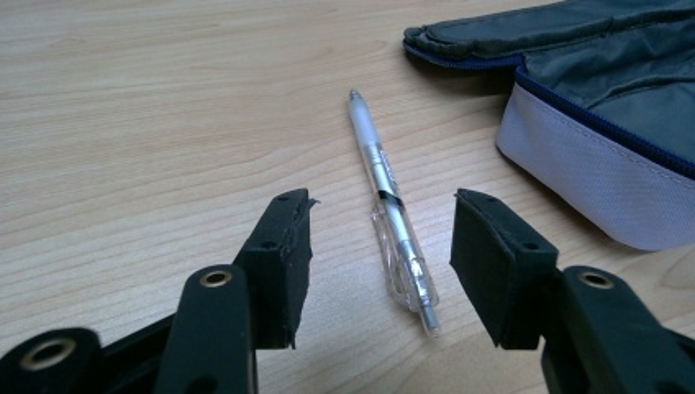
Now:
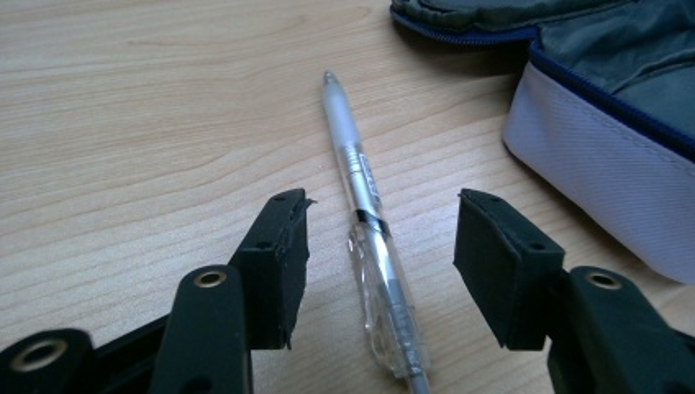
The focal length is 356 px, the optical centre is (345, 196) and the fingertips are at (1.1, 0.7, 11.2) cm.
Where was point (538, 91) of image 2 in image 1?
[524, 105]
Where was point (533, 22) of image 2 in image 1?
[518, 51]
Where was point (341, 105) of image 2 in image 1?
[365, 115]
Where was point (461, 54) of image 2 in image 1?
[461, 78]
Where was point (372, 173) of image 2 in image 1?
[390, 165]
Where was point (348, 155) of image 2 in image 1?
[371, 151]
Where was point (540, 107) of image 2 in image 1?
[525, 118]
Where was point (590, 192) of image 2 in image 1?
[563, 180]
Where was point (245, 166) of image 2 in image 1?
[288, 161]
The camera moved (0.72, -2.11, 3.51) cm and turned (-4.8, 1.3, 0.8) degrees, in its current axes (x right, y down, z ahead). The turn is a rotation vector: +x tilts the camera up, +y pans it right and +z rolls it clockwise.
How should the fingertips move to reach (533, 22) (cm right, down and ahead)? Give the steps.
Same point in image 1: (518, 51)
Lens distortion: small
With the camera's turn undone = (518, 51) rotated by (4.8, -1.3, -0.8) degrees = (512, 14)
Shift in x = 512 - 533 = -21 px
Pixels from centre = 512 - 345 = 167 px
Depth = (focal length * move right - pixels from centre * move ahead) / shift = (356 * 0.72 - 167 * 3.51) / (-21) = (256.32 - 586.17) / (-21) = -329.85 / (-21) = 15.7 cm
Right of the camera ≈ 8.4 cm
Down from the camera ≈ -7.8 cm
From the fingertips = (right, down, depth) - fingertips = (8.4, -7.8, 15.7) - (1.1, 0.7, 11.2) = (7.3, -8.5, 4.5) cm
Between the fingers? no
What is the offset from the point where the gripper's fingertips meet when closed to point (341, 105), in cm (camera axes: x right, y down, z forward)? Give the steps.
Same point in image 1: (365, 115)
Lens distortion: small
With the camera's turn undone = (365, 115) rotated by (4.8, -1.3, -0.8) degrees = (356, 83)
Shift in y = 83 - 105 = -22 px
Pixels from centre = 83 - 196 = -113 px
Depth = (focal length * move down - pixels from centre * move ahead) / shift = (356 * (-2.11) - (-113) * 3.51) / (-22) = (-751.16 - (-396.63)) / (-22) = -354.53 / (-22) = 16.1 cm
Right of the camera = (x - centre x) * depth / focal length = (341 - 345) * 16.1 / 356 = -0.2 cm
Down from the camera = (y - centre y) * depth / focal length = (105 - 196) * 16.1 / 356 = -4.1 cm
From the fingertips = (right, down, depth) - fingertips = (-0.2, -4.1, 16.1) - (1.1, 0.7, 11.2) = (-1.3, -4.8, 4.9) cm
Between the fingers? no
